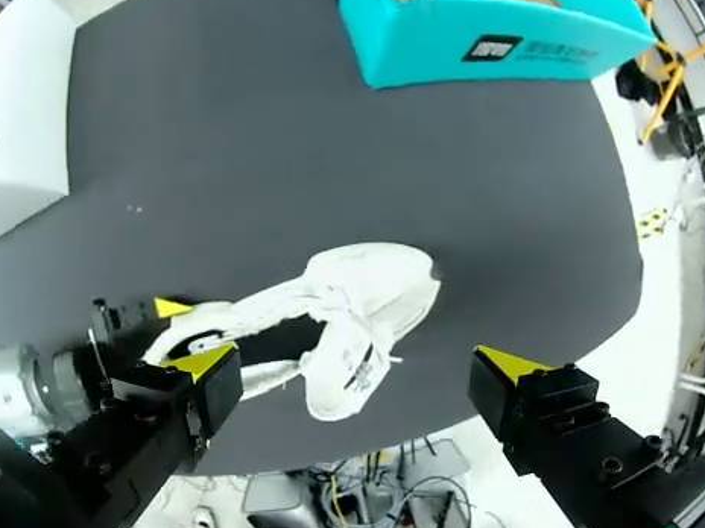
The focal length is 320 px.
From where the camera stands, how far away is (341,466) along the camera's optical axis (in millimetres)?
956

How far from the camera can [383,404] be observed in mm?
343

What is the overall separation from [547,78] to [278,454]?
614 mm

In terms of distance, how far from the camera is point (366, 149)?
0.32 m

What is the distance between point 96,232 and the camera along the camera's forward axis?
29.7 centimetres

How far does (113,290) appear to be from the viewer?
304 millimetres

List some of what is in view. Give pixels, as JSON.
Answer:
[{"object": "sneaker", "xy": [348, 320]}]

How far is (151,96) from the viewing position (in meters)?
0.29

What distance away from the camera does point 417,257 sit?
0.29 metres

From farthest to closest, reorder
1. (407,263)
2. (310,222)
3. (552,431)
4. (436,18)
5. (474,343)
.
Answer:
(474,343) > (310,222) > (407,263) > (436,18) > (552,431)

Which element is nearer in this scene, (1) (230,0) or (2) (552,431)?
(2) (552,431)

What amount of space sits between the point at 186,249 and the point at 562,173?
1.550 feet

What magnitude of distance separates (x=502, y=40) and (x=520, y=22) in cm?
3.4

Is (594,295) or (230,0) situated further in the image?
(594,295)

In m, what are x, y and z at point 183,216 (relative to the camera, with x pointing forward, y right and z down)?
(0.308, -0.182, -0.048)

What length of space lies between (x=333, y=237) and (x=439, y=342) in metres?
0.17

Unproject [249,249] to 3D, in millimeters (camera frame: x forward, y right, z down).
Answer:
(318, -105, -14)

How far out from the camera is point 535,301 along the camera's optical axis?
355mm
